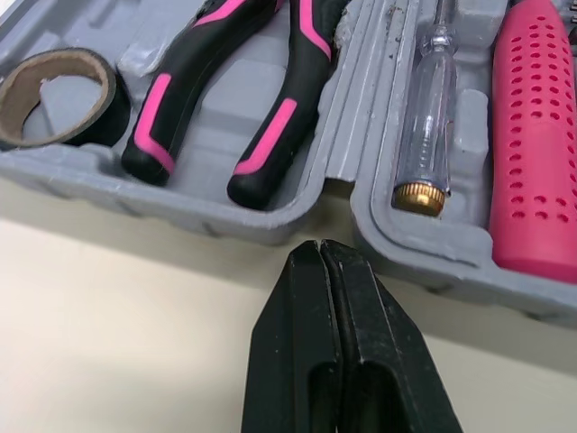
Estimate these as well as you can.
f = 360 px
From where this photo was taken, how far away is the moulded grey tool case seen at column 225, row 215, in m? Round it. -> 0.08
Please tell me the depth of point column 430, row 56 as seen from the camera. [m] Round it. -> 0.11
What's the depth of point column 556, row 59 in this frame, in m? Round it. -> 0.10
I'd like the distance from the camera to point column 19, row 32. [m] Round it. -> 0.12
